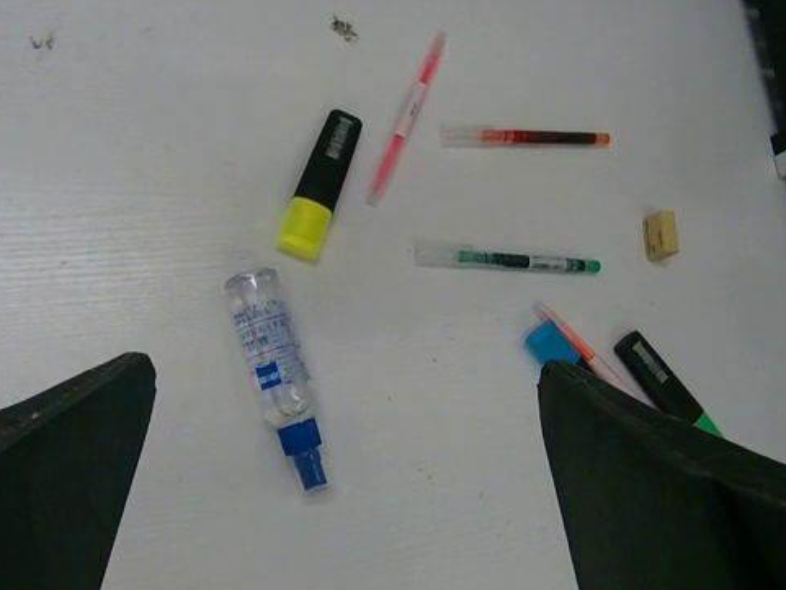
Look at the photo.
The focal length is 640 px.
Q: To set a sponge in the opposite half of the image from the white-blue tube, should the robot put it in the left or right half?
A: Right
Q: If the white-blue tube stays put and the green pen at pixel (x=507, y=259) is nudged sideways toward it, is the green pen at pixel (x=507, y=259) nudged right or left?
A: Left
Q: Would a small leftward step of the gripper, as seen by the wrist camera, shrink its side-to-side gap to the beige eraser?
A: No
Q: If things can only be pushed leftward in the camera's view, which of the pink pen at pixel (x=406, y=116) or the beige eraser should be pushed to widen the gap between them?
A: The pink pen
